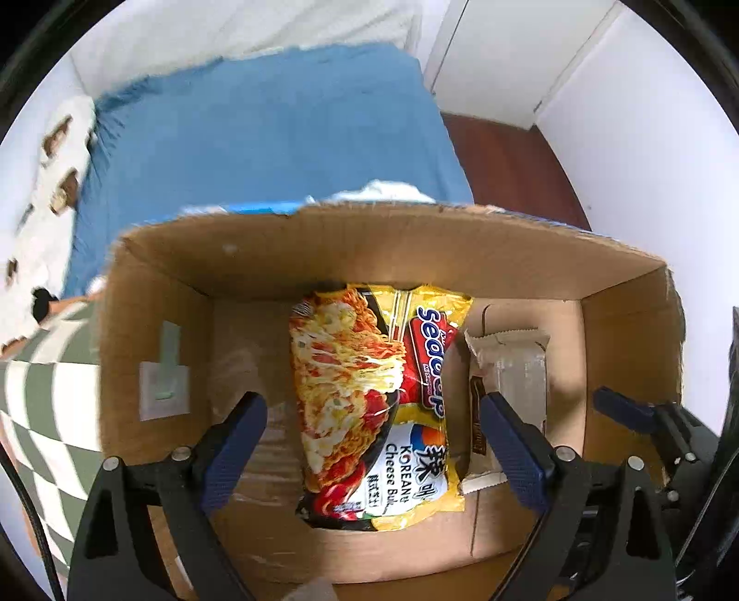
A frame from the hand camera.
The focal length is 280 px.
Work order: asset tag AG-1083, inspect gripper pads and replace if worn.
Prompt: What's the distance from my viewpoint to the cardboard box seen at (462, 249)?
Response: Approximately 11.7 centimeters.

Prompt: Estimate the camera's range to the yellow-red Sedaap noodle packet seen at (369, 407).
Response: Approximately 13.8 centimeters.

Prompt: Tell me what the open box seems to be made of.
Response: Brown cardboard

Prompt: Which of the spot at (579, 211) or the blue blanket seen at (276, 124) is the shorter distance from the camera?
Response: The blue blanket seen at (276, 124).

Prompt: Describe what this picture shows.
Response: A gripper with dark blue-tipped fingers reaches into a cardboard box holding a yellow and red noodle packet and a smaller pale brown package, with a blue-covered surface behind it.

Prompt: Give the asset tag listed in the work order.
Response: The asset tag is AG-1083.

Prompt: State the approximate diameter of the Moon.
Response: About 3,474 kilometres

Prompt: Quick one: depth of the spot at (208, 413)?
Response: Approximately 15.2 centimeters.

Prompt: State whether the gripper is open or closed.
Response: Open

